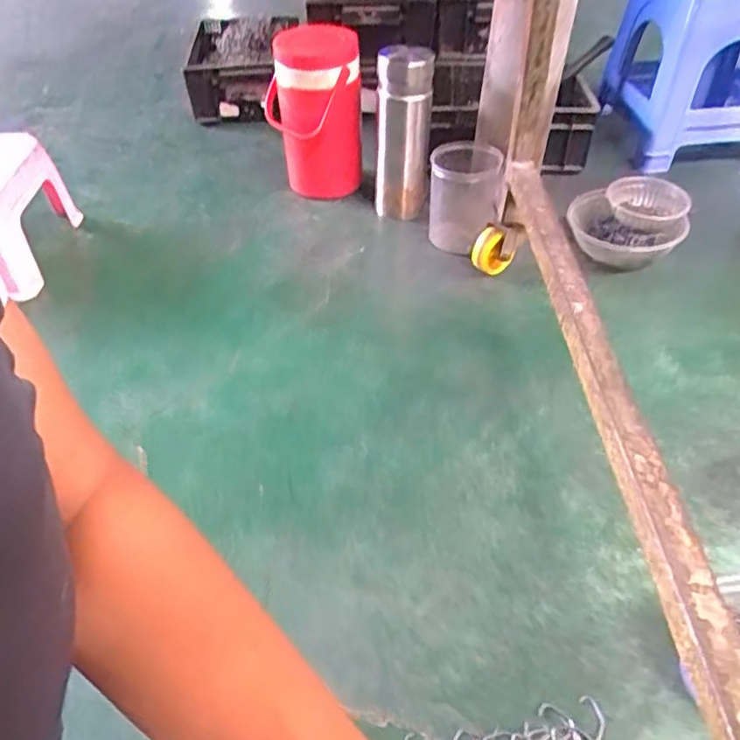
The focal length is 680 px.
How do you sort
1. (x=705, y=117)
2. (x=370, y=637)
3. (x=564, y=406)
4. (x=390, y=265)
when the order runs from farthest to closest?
(x=705, y=117), (x=390, y=265), (x=564, y=406), (x=370, y=637)

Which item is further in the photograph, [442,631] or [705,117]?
[705,117]

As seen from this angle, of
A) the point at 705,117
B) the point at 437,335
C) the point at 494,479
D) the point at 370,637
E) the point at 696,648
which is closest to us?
the point at 696,648

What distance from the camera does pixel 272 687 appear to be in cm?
28.7

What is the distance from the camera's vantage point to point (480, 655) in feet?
1.947

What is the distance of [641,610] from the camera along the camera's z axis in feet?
2.021

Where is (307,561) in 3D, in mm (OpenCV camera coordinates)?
(-61, 187, 663)

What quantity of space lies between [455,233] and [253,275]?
0.335 meters

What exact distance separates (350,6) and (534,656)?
3.786 ft

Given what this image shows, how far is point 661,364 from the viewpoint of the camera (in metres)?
0.881

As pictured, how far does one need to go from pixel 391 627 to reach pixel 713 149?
42.78 inches

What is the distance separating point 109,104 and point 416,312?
104.0 centimetres

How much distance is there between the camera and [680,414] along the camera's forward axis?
793mm

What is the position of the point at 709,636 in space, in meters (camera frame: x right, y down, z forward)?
(0.216, 0.169, 0.432)

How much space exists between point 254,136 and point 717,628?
42.53 inches

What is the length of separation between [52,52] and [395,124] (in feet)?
3.863

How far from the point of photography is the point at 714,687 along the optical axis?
1.343 ft

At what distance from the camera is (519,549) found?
67.2 cm

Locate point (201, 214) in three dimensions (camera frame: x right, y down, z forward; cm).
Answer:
(-28.1, -26.0, 113.8)

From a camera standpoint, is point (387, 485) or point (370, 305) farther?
point (370, 305)

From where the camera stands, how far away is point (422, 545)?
2.168 feet

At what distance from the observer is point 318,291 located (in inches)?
38.70

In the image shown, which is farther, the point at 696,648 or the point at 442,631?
the point at 442,631
